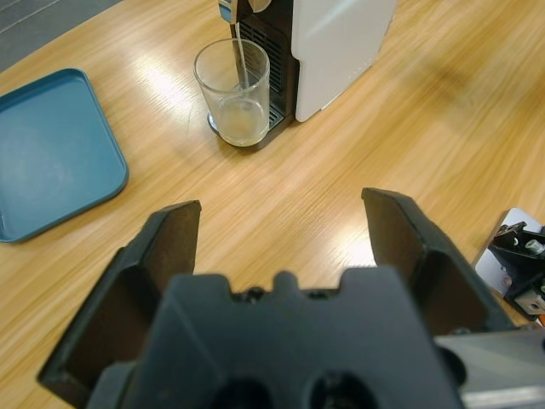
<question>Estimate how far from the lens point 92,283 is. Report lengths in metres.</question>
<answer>0.272</answer>
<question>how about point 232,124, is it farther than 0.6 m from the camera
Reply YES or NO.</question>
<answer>NO</answer>
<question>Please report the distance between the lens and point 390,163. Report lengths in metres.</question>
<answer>0.331</answer>
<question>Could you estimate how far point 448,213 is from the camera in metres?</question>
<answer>0.307</answer>
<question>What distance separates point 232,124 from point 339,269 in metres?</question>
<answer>0.198</answer>
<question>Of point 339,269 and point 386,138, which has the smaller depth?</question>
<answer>point 339,269</answer>
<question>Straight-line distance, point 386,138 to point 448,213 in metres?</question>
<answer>0.125</answer>
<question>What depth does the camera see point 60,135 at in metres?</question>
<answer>0.335</answer>
